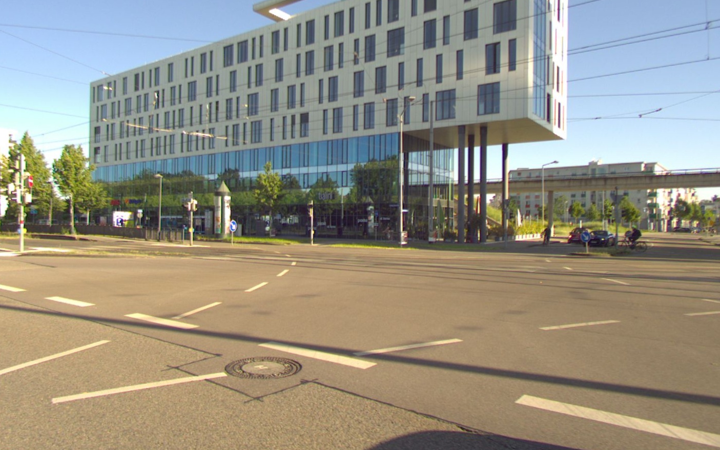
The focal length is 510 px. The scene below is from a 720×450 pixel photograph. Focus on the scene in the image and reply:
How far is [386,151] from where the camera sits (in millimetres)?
52891

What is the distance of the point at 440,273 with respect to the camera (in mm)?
14655

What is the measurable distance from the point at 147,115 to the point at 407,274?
72.0 m

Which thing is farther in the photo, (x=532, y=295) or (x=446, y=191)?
(x=446, y=191)

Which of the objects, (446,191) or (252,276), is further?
(446,191)

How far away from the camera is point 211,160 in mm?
67230

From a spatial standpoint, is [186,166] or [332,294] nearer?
[332,294]

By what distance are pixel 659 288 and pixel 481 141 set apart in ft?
125

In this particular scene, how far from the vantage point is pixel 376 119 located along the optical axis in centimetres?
5316

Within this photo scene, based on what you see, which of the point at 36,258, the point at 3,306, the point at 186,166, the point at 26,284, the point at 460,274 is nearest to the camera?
the point at 3,306

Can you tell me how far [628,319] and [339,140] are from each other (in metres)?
48.9

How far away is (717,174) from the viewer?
56.3m

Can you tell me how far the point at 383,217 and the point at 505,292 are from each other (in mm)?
41618

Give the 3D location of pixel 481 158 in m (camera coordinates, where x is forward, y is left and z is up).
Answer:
(49.06, -11.22, 6.11)

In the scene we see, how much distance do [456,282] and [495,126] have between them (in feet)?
129

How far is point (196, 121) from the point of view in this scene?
69076 millimetres

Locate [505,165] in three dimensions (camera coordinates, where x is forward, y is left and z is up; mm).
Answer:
(59013, -16081, 6435)

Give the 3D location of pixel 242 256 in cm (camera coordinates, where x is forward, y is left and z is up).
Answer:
(2108, 495, -129)

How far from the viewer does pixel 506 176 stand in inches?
2326

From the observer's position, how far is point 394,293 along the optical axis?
10.6 m

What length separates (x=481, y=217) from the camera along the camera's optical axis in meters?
48.7

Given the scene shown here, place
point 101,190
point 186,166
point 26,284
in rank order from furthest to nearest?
point 186,166, point 101,190, point 26,284

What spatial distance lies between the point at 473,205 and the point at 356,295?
147 feet
